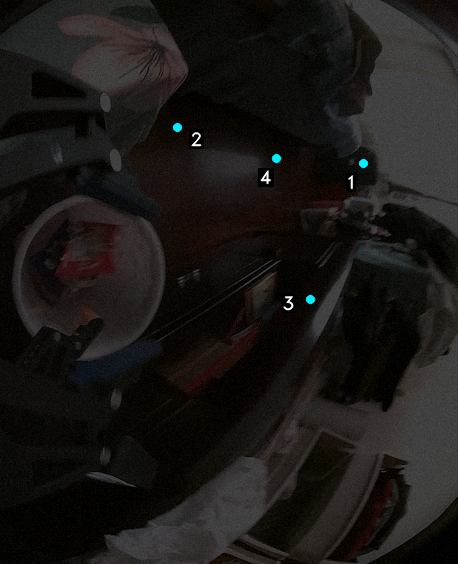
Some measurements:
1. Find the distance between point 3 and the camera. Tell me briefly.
Maybe 48 centimeters.
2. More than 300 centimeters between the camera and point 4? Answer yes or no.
No
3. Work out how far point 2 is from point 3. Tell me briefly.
Around 84 centimeters, point to point.
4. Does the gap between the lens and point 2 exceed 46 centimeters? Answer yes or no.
Yes
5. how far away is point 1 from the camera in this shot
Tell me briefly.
167 centimeters or so.
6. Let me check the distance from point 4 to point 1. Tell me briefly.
The distance is about 122 centimeters.
